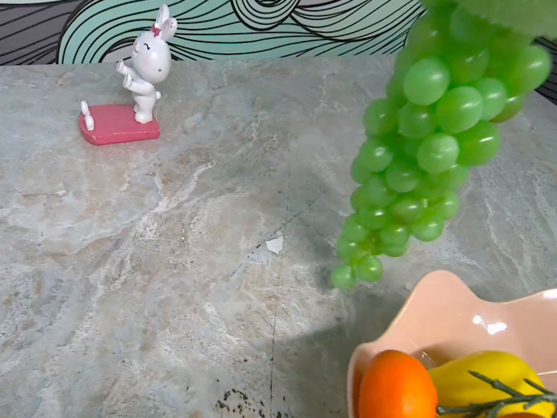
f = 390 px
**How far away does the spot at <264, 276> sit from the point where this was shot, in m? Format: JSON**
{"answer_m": 0.316}

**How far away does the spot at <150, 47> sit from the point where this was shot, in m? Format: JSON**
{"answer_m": 0.358}

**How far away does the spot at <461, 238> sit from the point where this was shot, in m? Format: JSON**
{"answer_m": 0.414}

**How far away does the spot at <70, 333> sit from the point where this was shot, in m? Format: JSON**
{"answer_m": 0.237}

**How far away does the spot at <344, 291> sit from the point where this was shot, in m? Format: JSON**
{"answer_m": 0.327}

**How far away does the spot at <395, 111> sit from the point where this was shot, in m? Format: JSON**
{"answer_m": 0.225}

